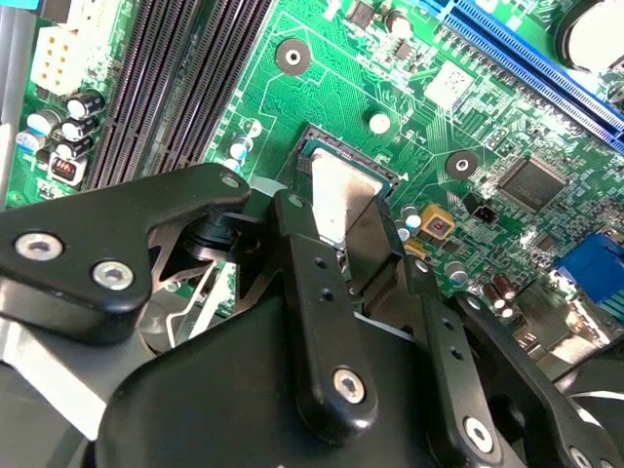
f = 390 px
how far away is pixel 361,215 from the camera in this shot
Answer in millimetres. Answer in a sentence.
Pixel 361,215 appears at a camera distance of 154 mm.
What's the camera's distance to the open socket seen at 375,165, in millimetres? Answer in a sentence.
The open socket seen at 375,165 sits 148 mm from the camera.
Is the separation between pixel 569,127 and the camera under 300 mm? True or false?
true
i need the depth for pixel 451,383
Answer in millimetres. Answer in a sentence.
The depth of pixel 451,383 is 76 mm.
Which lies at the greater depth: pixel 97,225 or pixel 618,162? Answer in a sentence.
Between pixel 97,225 and pixel 618,162, the one lying at greater depth is pixel 618,162.
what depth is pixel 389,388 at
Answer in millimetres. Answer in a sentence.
The estimated depth of pixel 389,388 from the camera is 76 mm.
